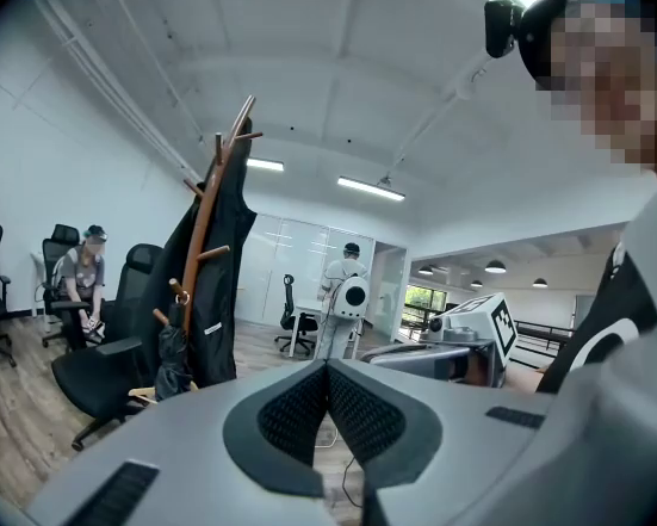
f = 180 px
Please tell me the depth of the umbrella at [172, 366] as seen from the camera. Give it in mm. 317 millimetres.
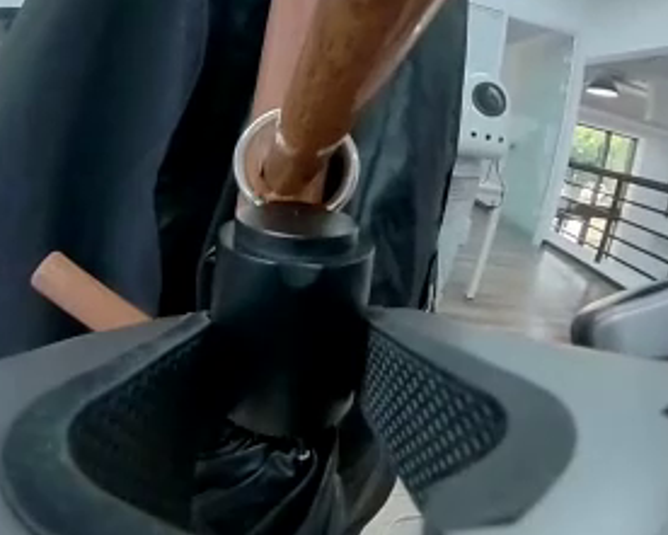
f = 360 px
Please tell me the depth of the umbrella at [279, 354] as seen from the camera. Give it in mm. 108 millimetres.
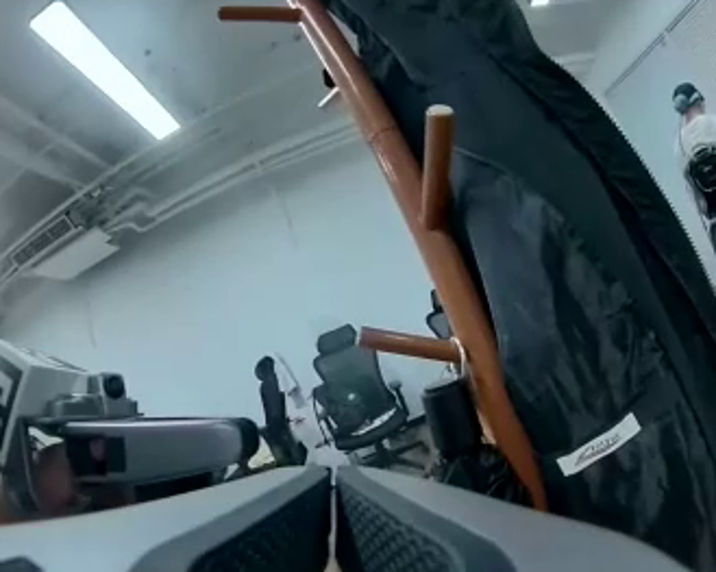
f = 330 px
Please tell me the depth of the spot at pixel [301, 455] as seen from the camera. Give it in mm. 2172 millimetres.
